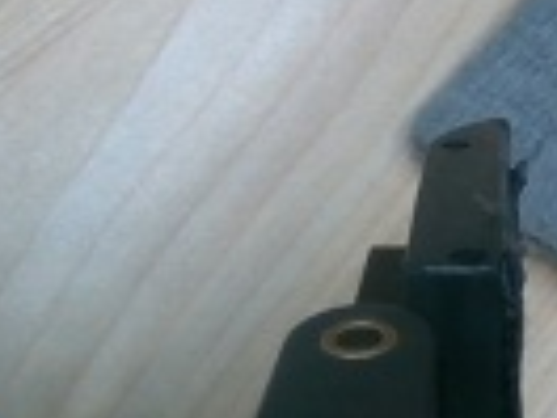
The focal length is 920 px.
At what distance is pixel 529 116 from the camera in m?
0.18

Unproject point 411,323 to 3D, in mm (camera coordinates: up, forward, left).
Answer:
(-10, 78, -11)

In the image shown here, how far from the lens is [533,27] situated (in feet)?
0.60

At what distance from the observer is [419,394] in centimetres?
6.8

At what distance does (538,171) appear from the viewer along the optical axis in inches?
6.82

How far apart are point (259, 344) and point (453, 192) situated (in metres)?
0.09

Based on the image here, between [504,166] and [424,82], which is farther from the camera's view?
[424,82]

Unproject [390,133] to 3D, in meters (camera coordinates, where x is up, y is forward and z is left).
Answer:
(0.015, 0.182, -0.022)

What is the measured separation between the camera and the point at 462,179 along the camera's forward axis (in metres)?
0.10

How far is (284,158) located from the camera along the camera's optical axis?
183 millimetres

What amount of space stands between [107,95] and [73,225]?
2.7cm

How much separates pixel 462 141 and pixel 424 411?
0.05m

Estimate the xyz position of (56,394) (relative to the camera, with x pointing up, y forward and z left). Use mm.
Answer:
(-32, 173, 37)

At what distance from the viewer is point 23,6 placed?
0.20 metres

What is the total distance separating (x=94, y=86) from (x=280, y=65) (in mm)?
35

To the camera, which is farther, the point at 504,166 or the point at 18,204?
the point at 18,204

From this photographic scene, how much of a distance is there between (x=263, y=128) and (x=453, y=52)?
0.136 feet

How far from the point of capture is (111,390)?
0.564ft

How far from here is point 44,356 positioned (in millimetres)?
175

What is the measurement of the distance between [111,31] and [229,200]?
0.139 feet
